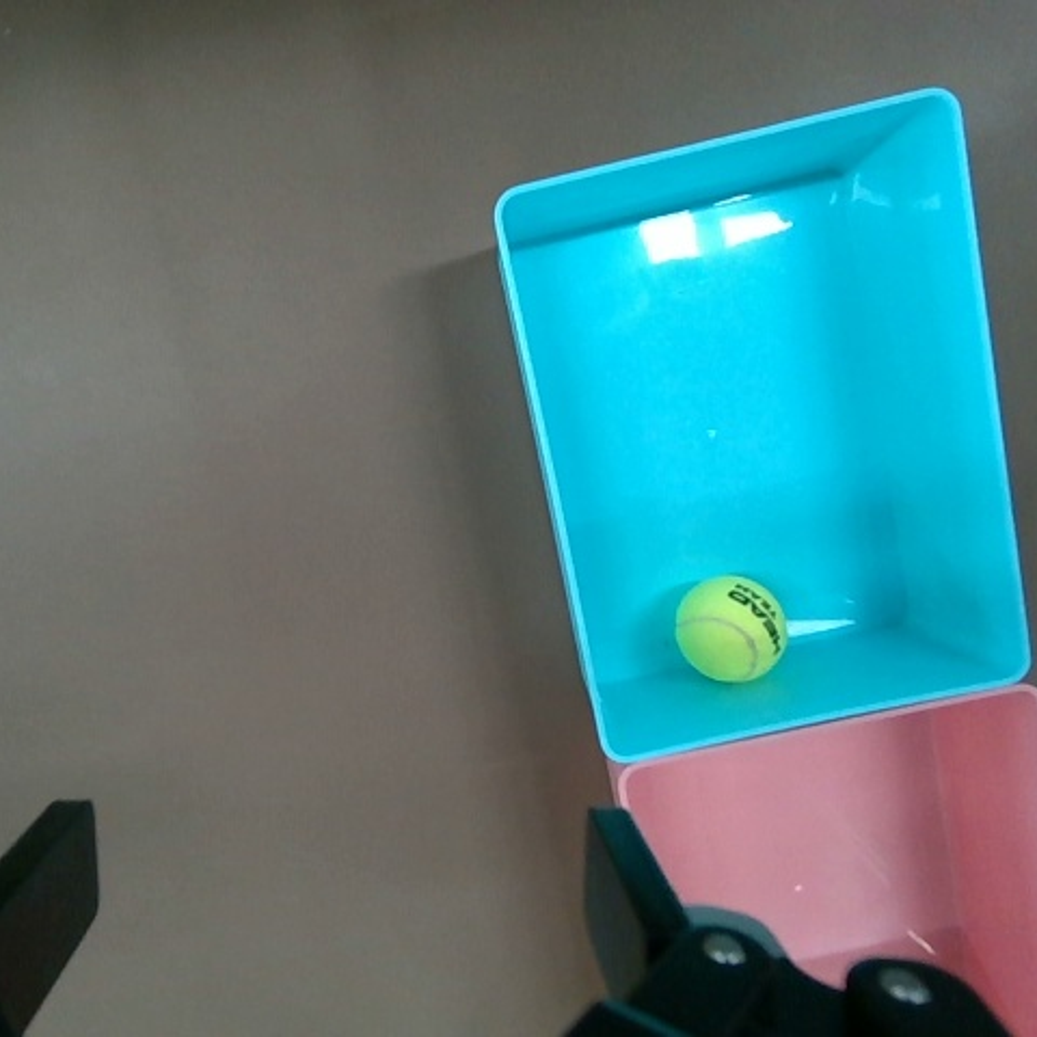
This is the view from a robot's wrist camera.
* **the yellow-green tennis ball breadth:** 6.3 centimeters
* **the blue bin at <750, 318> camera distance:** 53.4 centimeters
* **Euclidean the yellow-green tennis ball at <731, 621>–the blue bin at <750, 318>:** 19.4 centimeters
